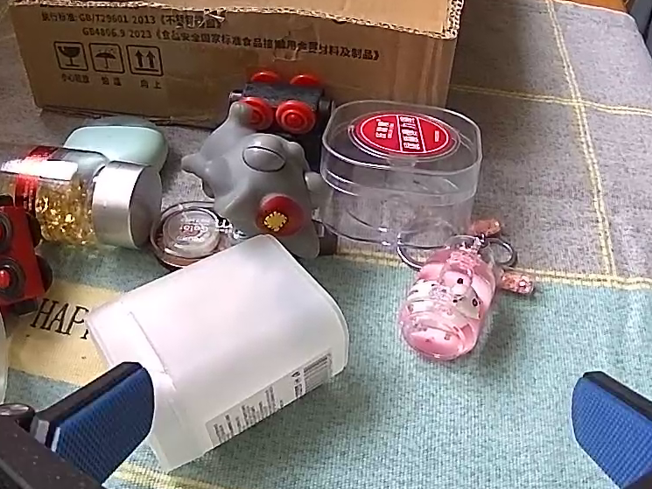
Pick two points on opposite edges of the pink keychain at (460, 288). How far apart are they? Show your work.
Physical size ≈ 4.3 cm
Endpoints: (446, 245), (478, 340)
Size in pixels = √((478 − 446)² + (340 − 245)²) = 100 px
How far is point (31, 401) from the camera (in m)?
0.239
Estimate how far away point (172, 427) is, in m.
0.204
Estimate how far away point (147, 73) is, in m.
0.342
